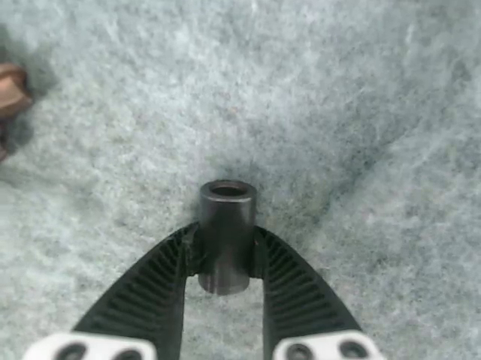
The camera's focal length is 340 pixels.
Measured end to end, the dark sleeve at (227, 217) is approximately 37 millimetres.
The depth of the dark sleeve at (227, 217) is 102 millimetres.
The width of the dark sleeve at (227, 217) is 16 millimetres.
